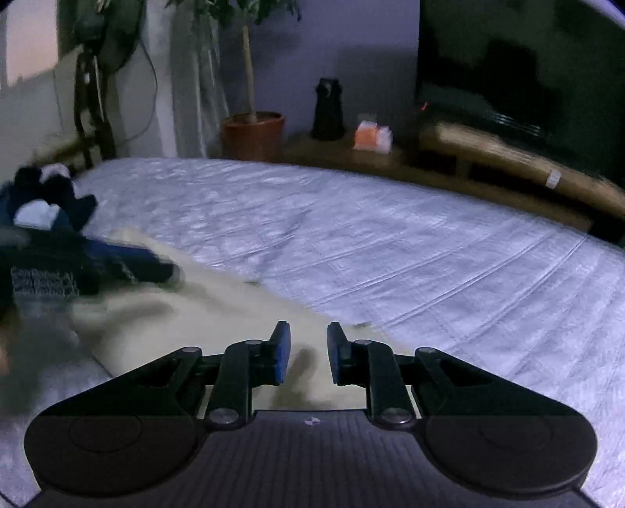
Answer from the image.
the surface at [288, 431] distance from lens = 5.3 cm
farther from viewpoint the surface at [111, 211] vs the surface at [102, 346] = The surface at [111, 211]
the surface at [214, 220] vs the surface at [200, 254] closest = The surface at [200, 254]
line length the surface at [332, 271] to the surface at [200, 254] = 14.7 cm
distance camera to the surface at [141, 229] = 35.7 cm
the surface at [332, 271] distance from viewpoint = 29.1 cm
